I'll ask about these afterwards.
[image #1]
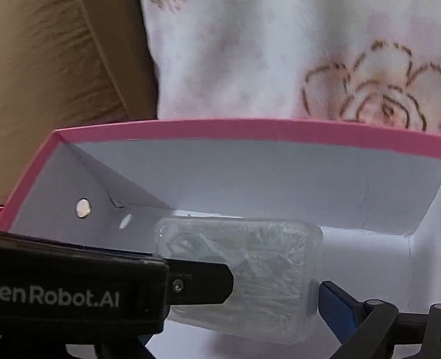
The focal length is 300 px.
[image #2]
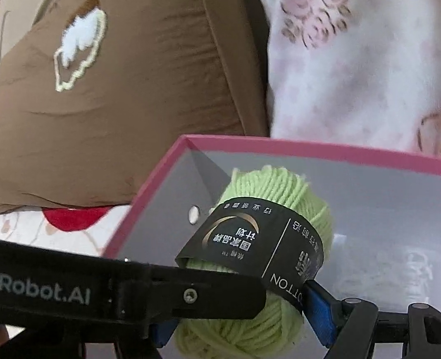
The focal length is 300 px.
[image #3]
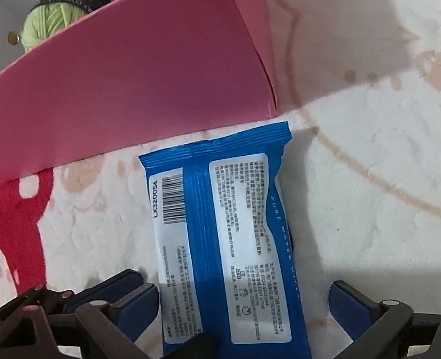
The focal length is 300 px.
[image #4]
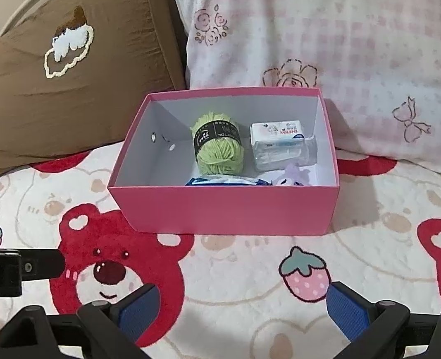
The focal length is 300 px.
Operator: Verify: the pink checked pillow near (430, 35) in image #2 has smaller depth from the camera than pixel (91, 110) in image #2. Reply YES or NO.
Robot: YES
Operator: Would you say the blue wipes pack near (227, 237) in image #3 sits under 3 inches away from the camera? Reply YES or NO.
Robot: NO
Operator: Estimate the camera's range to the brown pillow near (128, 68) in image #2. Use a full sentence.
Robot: The camera sees the brown pillow near (128, 68) in image #2 at a depth of 11.8 inches.
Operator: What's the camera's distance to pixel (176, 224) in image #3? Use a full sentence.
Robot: Looking through the camera, pixel (176, 224) in image #3 is about 5.9 inches away.
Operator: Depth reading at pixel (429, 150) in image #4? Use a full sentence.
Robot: The camera sees pixel (429, 150) in image #4 at a depth of 17.1 inches.
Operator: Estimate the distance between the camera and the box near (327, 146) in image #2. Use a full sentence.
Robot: The box near (327, 146) in image #2 sits 8.3 inches from the camera.
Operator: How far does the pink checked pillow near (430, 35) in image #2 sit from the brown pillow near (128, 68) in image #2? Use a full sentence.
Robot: The estimated distance from the pink checked pillow near (430, 35) in image #2 to the brown pillow near (128, 68) in image #2 is 11.0 inches.
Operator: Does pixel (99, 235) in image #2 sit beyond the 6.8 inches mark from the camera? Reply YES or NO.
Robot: YES
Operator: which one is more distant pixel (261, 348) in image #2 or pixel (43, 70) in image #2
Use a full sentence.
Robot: Ranking pixel (261, 348) in image #2 and pixel (43, 70) in image #2 by depth, the farther comes out as pixel (43, 70) in image #2.
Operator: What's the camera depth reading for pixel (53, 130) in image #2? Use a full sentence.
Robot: The distance from the camera to pixel (53, 130) in image #2 is 15.1 inches.
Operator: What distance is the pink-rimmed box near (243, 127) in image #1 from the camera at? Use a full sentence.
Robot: The pink-rimmed box near (243, 127) in image #1 sits 6.7 inches from the camera.
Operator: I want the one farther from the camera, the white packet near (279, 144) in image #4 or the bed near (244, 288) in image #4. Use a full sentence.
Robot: Of the two, the white packet near (279, 144) in image #4 and the bed near (244, 288) in image #4, the farther is the white packet.
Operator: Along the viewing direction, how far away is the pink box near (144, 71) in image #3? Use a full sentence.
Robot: The pink box near (144, 71) in image #3 lies at roughly 5.0 inches from the camera.
